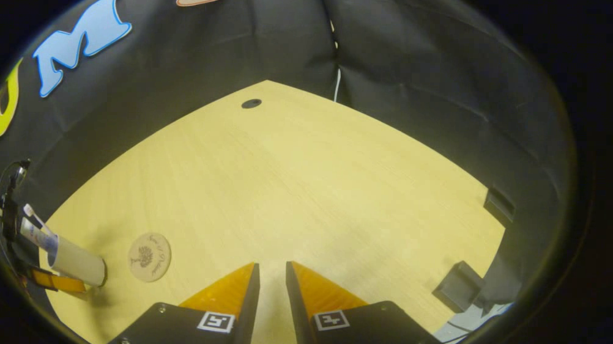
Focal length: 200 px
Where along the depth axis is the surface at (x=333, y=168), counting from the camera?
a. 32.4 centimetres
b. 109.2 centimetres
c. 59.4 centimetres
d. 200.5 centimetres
a
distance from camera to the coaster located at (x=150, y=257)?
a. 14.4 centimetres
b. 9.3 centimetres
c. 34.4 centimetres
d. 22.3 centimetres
d
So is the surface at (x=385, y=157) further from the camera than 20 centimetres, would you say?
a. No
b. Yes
b
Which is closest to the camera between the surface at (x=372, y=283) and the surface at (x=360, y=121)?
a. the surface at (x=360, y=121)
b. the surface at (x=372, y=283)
b
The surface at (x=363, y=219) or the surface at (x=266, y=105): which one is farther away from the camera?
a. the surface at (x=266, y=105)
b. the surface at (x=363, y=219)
a
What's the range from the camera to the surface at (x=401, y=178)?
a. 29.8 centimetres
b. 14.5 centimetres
a
